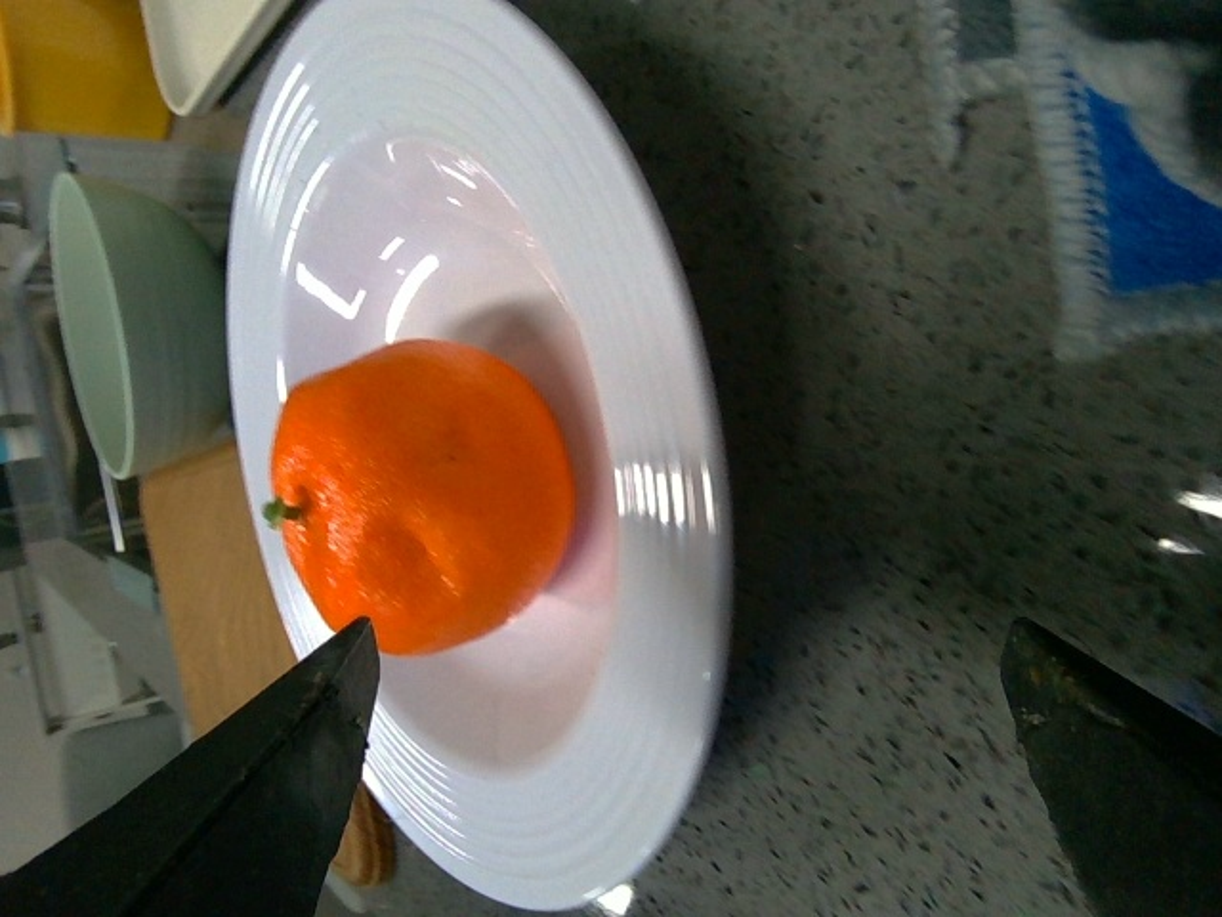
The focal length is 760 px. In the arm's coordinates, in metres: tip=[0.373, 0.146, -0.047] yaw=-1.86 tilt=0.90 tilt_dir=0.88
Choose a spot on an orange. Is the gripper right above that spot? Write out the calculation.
Orange: at (422, 511)
Spot straight below the gripper: (881, 558)
Error right in the picture ≈ -0.067 m
Error up in the picture ≈ 0.003 m
Picture right, in the arm's axes = (cos(yaw), sin(yaw)) = (cos(-1.86), sin(-1.86)) = (-0.285, -0.958)
Picture up, in the arm's axes = (-sin(yaw), cos(yaw)) = (0.958, -0.285)
Move = error right · picture right + error up · picture up = -0.067 · (-0.285, -0.958) + 0.003 · (0.958, -0.285) = (0.022, 0.063) m
Goal = tip + move = (0.373, 0.146) + (0.022, 0.063) = (0.395, 0.209) m
Distance to move = √(0.022² + 0.063²) = 0.067 m
Lined up (within 0.02 m)? 0.067 ≥ 0.02, so no
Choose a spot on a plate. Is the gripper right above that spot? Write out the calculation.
Plate: at (440, 186)
Spot straight below the gripper: (881, 558)
Error right in the picture ≈ -0.105 m
Error up in the picture ≈ 0.070 m
Picture right, in the arm's axes = (cos(yaw), sin(yaw)) = (cos(-1.86), sin(-1.86)) = (-0.285, -0.958)
Picture up, in the arm's axes = (-sin(yaw), cos(yaw)) = (0.958, -0.285)
Move = error right · picture right + error up · picture up = -0.105 · (-0.285, -0.958) + 0.070 · (0.958, -0.285) = (0.097, 0.081) m
Goal = tip + move = (0.373, 0.146) + (0.097, 0.081) = (0.470, 0.227) m
Distance to move = √(0.097² + 0.081²) = 0.126 m
Lined up (within 0.02 m)? 0.126 ≥ 0.02, so no
